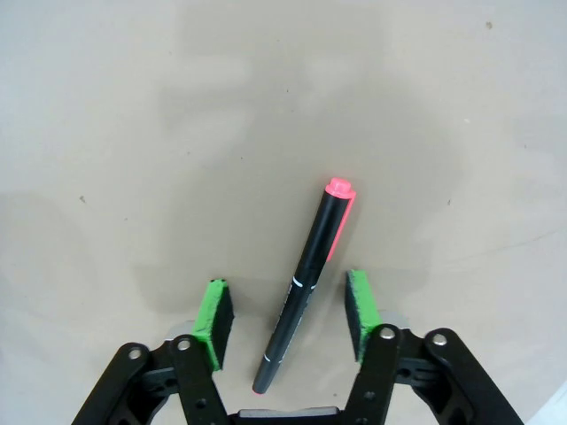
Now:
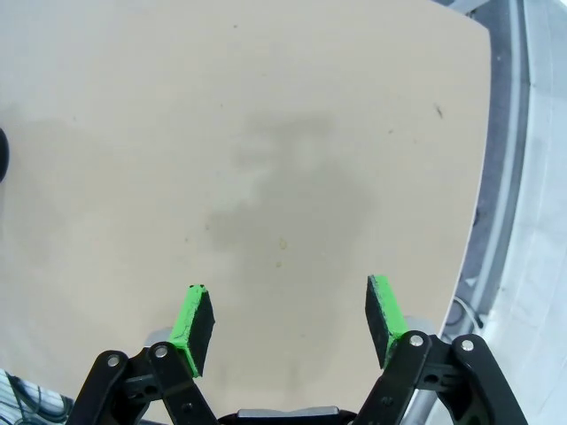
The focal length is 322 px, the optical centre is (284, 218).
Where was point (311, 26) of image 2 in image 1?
out of view
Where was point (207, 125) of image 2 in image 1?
[416, 242]
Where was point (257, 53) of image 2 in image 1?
[523, 99]
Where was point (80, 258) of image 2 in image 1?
hidden
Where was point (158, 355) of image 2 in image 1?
on the gripper
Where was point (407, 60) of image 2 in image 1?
out of view
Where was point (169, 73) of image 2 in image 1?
[343, 109]
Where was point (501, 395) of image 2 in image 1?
on the gripper
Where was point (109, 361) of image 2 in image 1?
on the gripper
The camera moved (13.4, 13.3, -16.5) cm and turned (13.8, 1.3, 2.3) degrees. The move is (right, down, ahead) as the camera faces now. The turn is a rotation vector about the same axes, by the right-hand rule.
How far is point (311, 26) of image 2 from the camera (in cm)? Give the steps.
In image 1: out of view, so can't triangulate
Depth ≈ 28.9 cm
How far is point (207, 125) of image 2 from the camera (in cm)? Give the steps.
In image 1: (416, 242)
Lens distortion: too large to triangulate
Depth ≈ 30.0 cm
